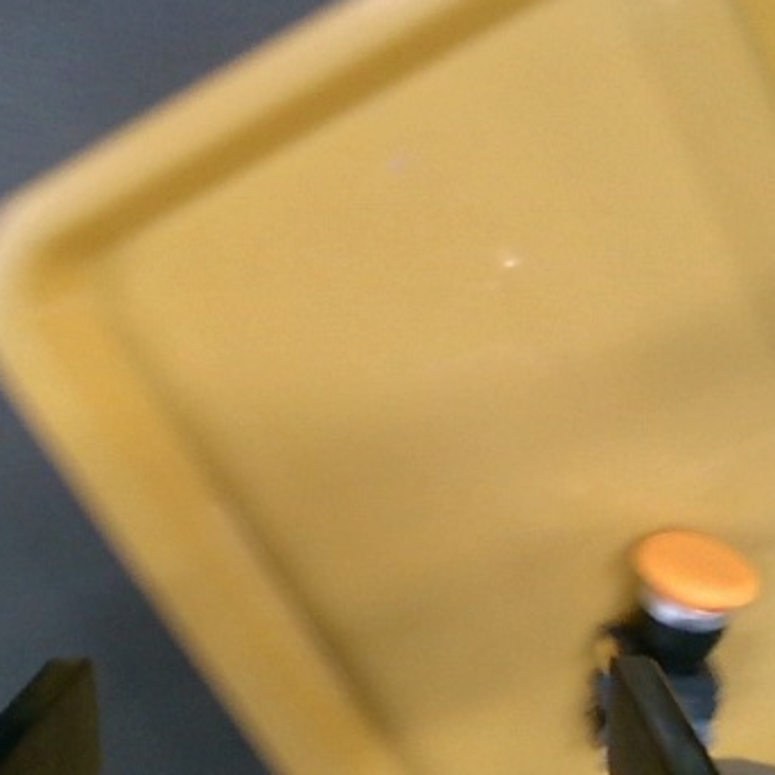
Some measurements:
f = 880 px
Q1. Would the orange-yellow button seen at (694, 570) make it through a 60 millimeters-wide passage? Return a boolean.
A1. True

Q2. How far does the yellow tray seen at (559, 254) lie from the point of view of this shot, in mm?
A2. Its depth is about 275 millimeters.

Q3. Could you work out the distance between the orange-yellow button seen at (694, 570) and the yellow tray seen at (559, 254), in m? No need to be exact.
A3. They're about 0.11 meters apart.

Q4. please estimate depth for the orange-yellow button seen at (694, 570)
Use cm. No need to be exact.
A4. That's 28 centimeters.

